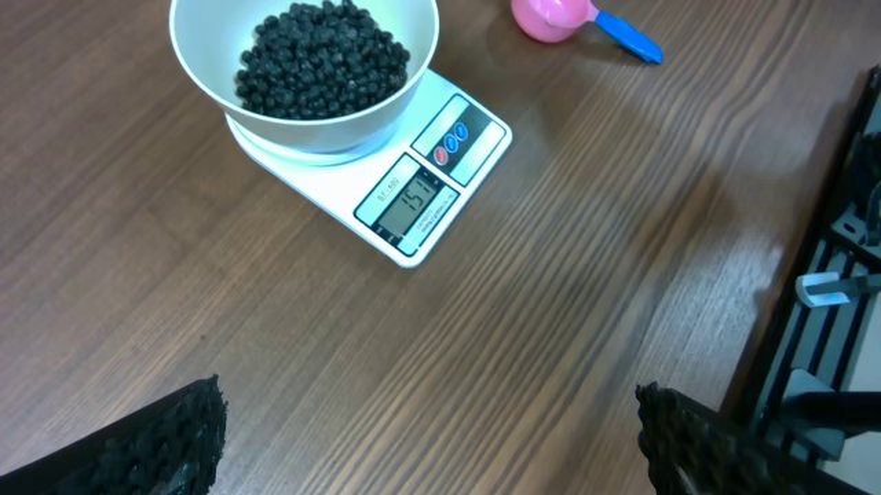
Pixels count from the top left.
Move the end effector until it points at the bowl seen at (212,25) — how far in each direction, sideways and vertical? A rough figure will do.
6 inches to the left, 3 inches up

The scale seen at (395,186): how far in front of the fingers, along the direction the hand points? A rough figure will do.
Roughly 10 inches

How far off is the display seen at (405,211) from the hand's fingertips? A rough figure will do.
Roughly 10 inches

is the scale seen at (395,186) left of the jaws
Yes

